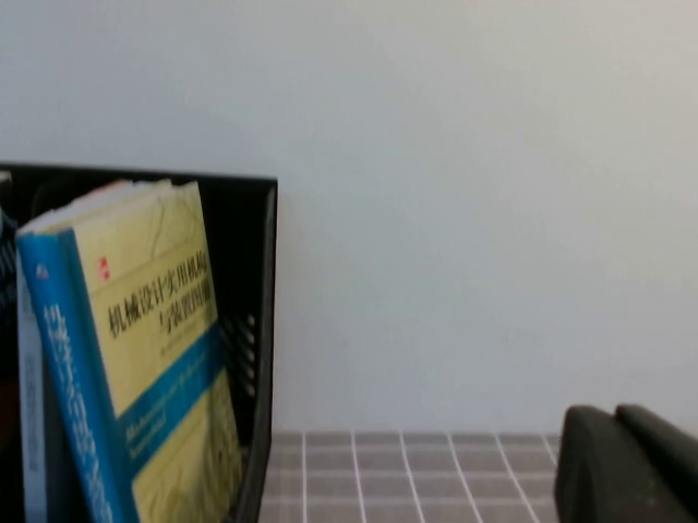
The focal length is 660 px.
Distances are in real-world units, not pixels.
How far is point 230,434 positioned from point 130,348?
187mm

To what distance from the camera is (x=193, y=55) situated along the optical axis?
0.540 m

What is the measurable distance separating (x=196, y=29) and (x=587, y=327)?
44.6cm

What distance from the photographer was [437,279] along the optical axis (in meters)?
0.619

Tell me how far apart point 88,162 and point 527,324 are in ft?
1.394

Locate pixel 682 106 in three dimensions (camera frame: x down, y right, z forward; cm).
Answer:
(-14.7, 29.0, 57.8)

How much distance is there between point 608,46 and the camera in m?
0.556

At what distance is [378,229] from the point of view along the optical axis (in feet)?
1.963

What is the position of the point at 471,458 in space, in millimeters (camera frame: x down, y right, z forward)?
(180, 123, 655)

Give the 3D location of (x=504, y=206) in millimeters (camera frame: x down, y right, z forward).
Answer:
(-63, 142, 598)

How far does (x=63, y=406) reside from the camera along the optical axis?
0.357 m

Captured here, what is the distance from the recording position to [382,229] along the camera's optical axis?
0.599 meters

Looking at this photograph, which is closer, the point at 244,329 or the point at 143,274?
the point at 143,274

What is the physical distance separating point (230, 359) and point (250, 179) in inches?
6.70

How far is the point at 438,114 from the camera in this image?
567 millimetres

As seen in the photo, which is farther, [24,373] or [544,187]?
[544,187]

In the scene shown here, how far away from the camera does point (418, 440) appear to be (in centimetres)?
67.6

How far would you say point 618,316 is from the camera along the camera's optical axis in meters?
0.643

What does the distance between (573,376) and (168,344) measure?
412mm

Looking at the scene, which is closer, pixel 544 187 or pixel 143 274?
pixel 143 274

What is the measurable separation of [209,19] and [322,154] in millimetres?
139
